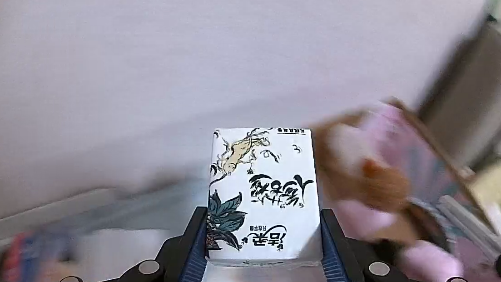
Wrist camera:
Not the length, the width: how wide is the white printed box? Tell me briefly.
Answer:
Best guess: 4.4 cm.
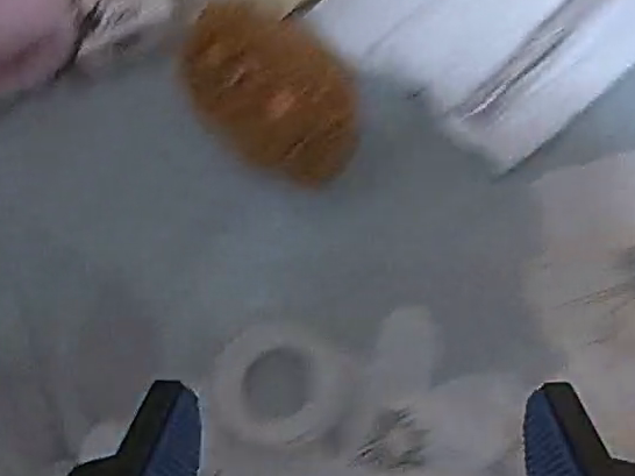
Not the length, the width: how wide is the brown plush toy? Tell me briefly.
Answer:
Best guess: 4.4 cm.
